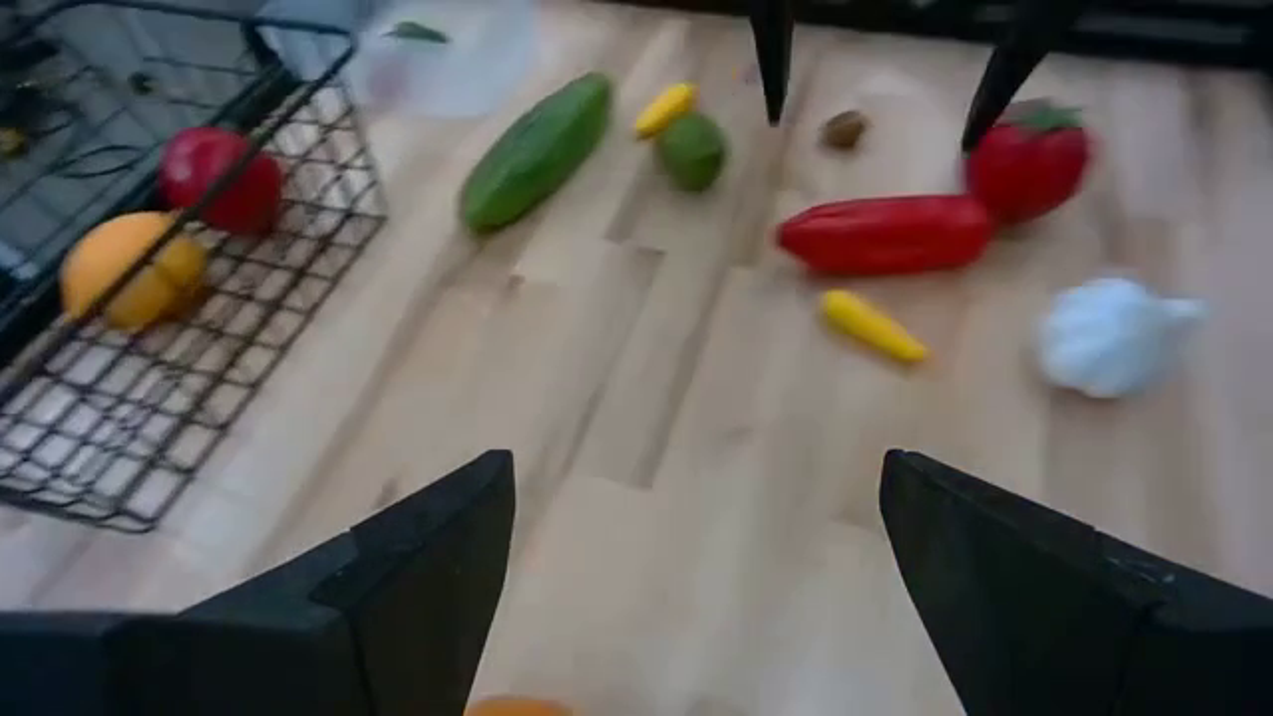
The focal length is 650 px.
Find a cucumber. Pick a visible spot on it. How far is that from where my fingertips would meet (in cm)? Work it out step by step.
Where the fingertips would meet: at (701, 476), depth ≈ 11.0 cm
Cucumber: at (549, 140), depth ≈ 42.8 cm
Ahead = object depth - fingertip depth = 42.8 - 11.0 = 31.8 cm
Right of the fingertips ≈ -7.1 cm
Down from the fingertips ≈ -16.8 cm
Total distance = sqrt(ahead^2 + right^2 + down^2) = sqrt(31.8^2 + (-7.1)^2 + (-16.8)^2) = 36.7 cm
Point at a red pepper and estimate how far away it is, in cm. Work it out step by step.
Location: (900, 235)
Edges: (778, 243), (991, 229)
Size in the image = sqrt((991 - 778)^2 + (243 - 229)^2) = 213 px
Real size ≈ 11.9 cm
Distance from the camera = focal length * real size / size in the image = 650 * 11.9 / 213 = 36.3 cm
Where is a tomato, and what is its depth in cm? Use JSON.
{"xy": [1027, 160], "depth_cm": 35.8}
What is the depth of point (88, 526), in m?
0.331
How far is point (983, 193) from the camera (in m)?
0.380
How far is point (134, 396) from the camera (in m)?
0.374
